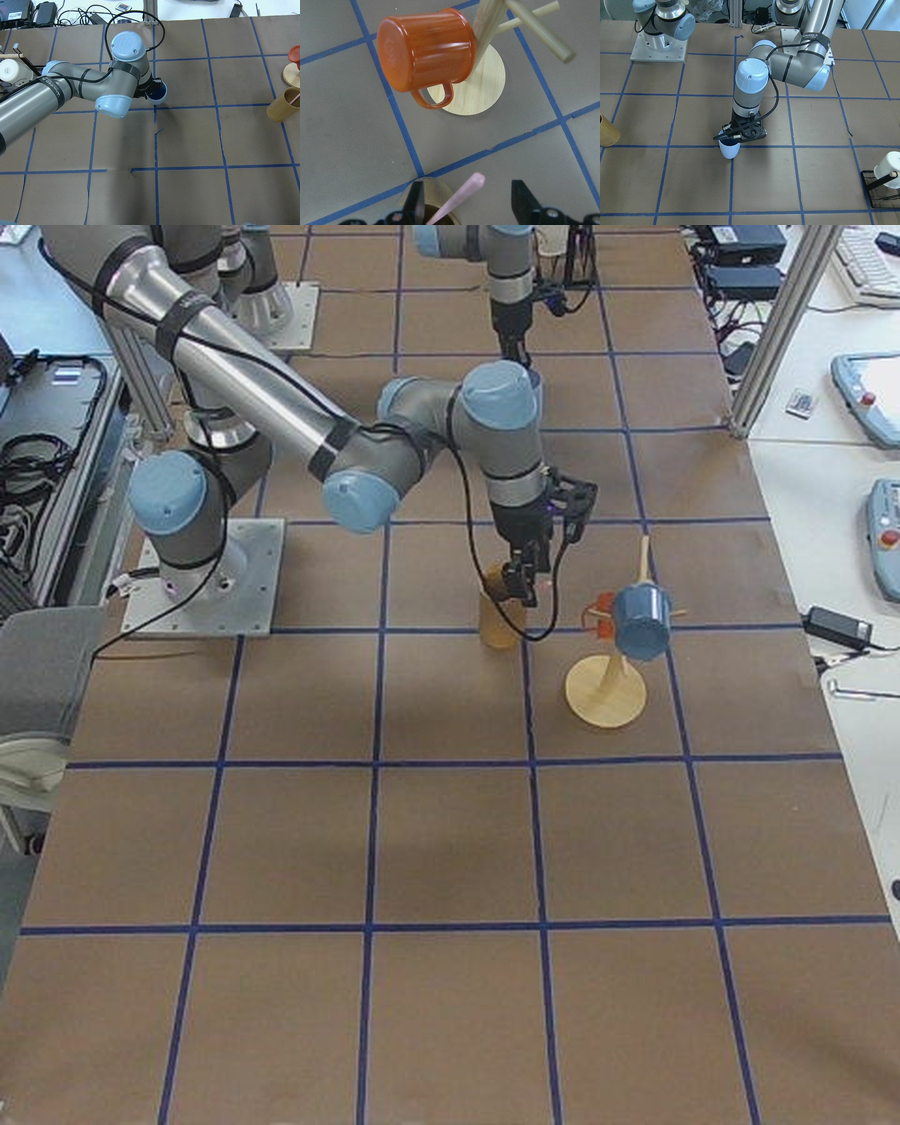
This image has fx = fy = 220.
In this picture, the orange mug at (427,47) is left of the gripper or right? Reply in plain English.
I'm going with left.
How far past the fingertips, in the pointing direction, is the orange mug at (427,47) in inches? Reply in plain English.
Approx. 1.2 in.
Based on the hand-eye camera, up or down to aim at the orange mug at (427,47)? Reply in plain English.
Needs to go up.
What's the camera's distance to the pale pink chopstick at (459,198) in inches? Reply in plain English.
The camera is 5.8 in from the pale pink chopstick at (459,198).
